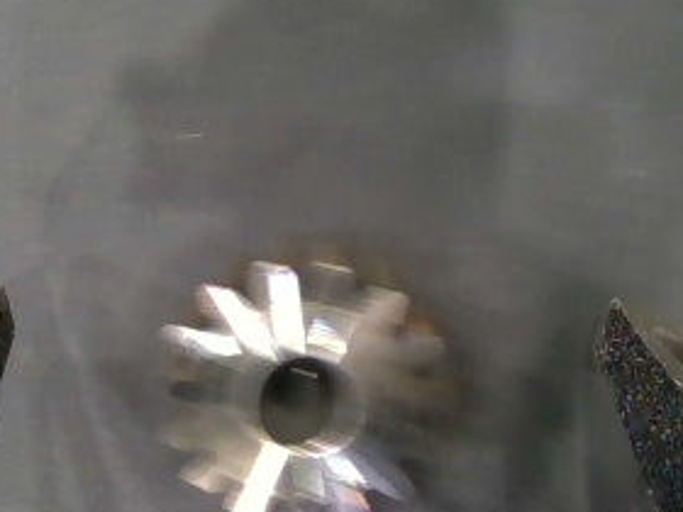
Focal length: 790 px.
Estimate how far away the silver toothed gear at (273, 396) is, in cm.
12.2
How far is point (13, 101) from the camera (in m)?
0.136
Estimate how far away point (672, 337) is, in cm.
11.2
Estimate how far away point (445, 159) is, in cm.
13.3
